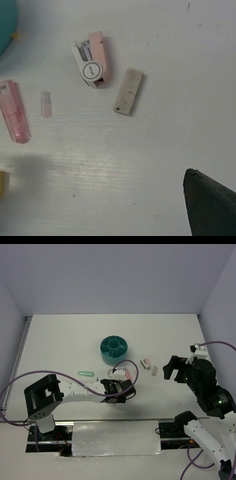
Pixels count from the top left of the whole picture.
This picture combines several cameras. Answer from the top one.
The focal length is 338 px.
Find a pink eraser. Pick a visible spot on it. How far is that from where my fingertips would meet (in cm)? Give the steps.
Where the fingertips would meet: at (85, 177), depth ~ 14.9 cm
Pink eraser: at (13, 111), depth ~ 42.6 cm
Forward = object depth - fingertip depth = 42.6 - 14.9 = 27.7 cm
Right of the fingertips ~ -10.3 cm
Down from the fingertips ~ -4.8 cm
Total distance = sqrt(forward**2 + right**2 + down**2) = sqrt(27.7**2 + (-10.3)**2 + (-4.8)**2) = 29.9 cm
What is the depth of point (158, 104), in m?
0.39
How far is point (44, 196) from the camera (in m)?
0.41
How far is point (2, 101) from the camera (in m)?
0.43
